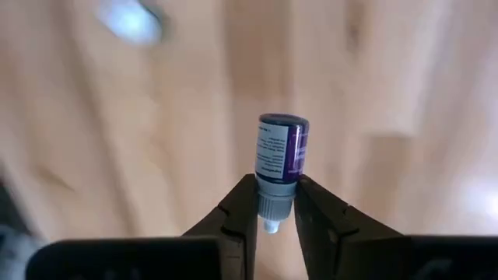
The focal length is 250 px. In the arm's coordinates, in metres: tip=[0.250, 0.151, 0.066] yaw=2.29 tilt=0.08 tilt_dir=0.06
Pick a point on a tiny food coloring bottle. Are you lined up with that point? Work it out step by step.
Tiny food coloring bottle: pixel (281, 149)
Going straight down, the gripper lands at: (277, 184)
Error right in the image ≈ 0.001 m
Error up in the image ≈ 0.021 m
Image right, in the arm's axes = (cos(yaw), sin(yaw)) = (cos(2.29), sin(2.29)) = (-0.659, 0.752)
Image up, in the arm's axes = (-sin(yaw), cos(yaw)) = (-0.752, -0.659)
Move = error right × image right + error up × image up = 0.001 × (-0.659, 0.752) + 0.021 × (-0.752, -0.659) = (-0.016, -0.013) m
Goal = tip + move = (0.250, 0.151) + (-0.016, -0.013) = (0.234, 0.138) m
Distance to move = √((-0.016)² + (-0.013)²) = 0.021 m
Lined up (within 0.02 m)? 0.021 ≥ 0.02, so no
